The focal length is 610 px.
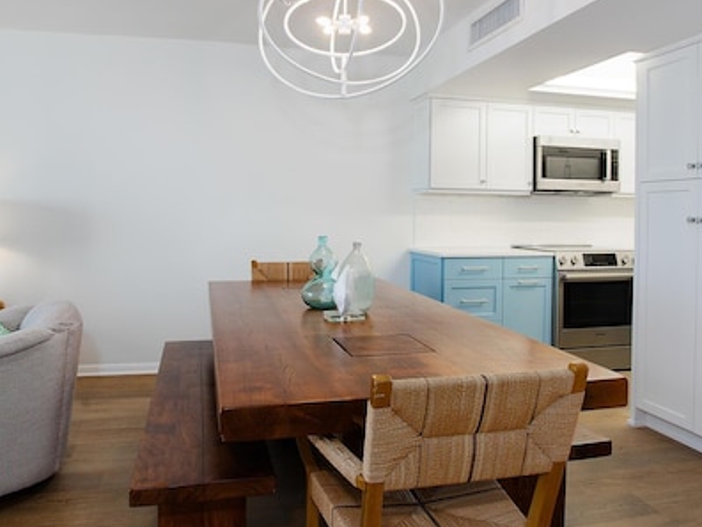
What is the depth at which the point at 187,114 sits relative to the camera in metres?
4.28

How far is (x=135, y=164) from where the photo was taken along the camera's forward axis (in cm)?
423

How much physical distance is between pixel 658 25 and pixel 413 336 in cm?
188

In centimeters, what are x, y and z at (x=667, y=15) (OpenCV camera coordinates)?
(136, -107, 254)

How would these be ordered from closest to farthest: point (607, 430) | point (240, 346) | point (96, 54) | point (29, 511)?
point (240, 346) → point (29, 511) → point (607, 430) → point (96, 54)

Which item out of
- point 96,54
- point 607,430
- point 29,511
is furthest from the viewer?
point 96,54

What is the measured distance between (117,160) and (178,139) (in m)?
0.43

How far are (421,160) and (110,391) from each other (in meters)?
2.61

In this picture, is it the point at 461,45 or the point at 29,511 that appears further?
the point at 461,45

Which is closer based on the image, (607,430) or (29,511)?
(29,511)

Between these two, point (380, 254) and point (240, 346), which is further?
point (380, 254)

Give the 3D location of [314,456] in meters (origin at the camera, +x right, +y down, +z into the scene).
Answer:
(-0.10, 0.54, 1.76)

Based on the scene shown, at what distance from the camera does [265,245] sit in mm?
4443

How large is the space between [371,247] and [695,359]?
2.34m

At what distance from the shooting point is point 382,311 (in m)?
2.52

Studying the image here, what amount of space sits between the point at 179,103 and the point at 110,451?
2397 mm

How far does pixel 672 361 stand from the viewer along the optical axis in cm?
310

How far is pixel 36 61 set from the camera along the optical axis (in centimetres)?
405

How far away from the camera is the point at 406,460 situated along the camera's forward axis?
127 centimetres

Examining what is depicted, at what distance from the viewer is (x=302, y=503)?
2463 millimetres

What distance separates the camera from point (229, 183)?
437 centimetres

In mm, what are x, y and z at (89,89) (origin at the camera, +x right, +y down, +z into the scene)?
(-1772, -1184, 4141)

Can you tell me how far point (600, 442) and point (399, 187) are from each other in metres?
3.14
